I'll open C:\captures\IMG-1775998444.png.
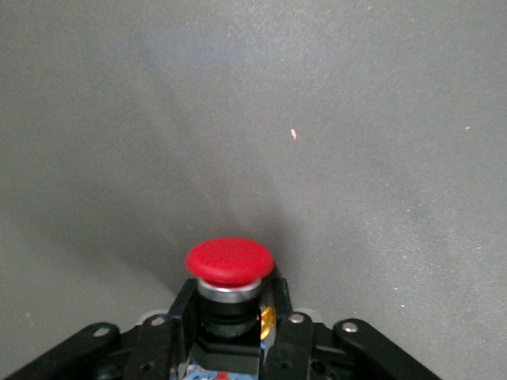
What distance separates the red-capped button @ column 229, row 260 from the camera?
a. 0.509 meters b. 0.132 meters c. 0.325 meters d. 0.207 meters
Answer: b
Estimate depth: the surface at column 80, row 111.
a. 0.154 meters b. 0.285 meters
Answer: a
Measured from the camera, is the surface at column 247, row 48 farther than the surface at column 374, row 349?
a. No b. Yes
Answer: b
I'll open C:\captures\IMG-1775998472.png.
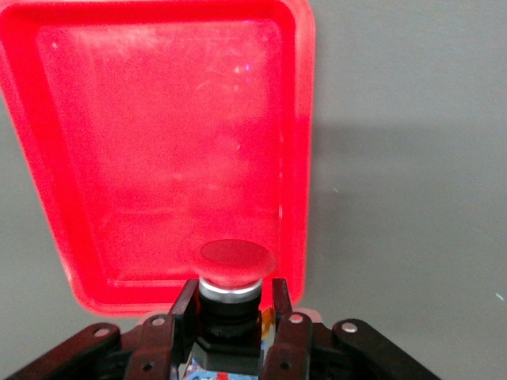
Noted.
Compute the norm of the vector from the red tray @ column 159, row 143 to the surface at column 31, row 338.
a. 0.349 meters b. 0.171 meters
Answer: a
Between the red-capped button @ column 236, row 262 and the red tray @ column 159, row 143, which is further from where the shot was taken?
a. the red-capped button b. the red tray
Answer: b
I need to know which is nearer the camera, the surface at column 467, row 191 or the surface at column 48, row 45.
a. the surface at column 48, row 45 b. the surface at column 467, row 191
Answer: a
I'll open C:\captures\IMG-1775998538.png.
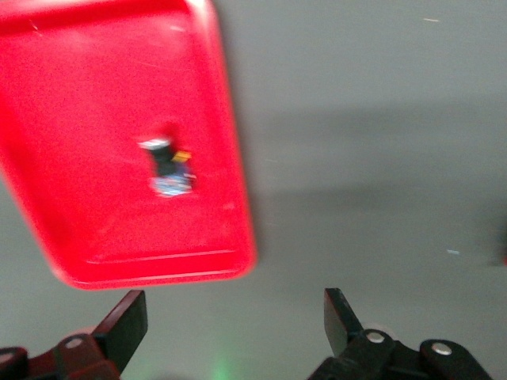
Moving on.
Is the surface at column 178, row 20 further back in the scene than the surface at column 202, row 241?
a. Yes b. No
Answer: b
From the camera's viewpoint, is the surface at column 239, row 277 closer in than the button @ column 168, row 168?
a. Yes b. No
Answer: b
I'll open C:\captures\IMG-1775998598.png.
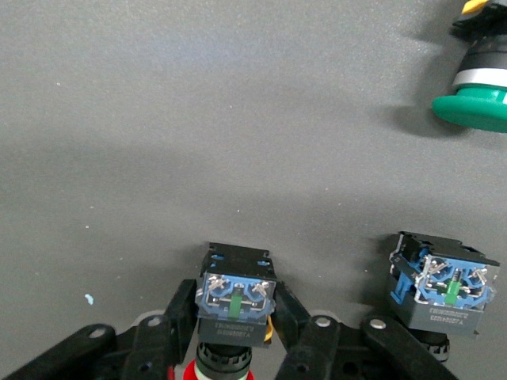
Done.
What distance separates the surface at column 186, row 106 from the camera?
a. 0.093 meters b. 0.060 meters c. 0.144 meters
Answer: c
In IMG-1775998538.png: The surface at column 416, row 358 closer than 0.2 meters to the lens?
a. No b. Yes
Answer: b
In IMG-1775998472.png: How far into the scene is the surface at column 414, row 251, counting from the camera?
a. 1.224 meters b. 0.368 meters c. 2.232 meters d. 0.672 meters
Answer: b
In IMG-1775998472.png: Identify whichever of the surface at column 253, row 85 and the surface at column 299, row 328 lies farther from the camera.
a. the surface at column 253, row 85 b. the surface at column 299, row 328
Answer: a
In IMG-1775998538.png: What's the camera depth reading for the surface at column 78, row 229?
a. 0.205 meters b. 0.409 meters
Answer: b
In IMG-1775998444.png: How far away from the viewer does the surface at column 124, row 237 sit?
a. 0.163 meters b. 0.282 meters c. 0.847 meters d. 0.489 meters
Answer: a
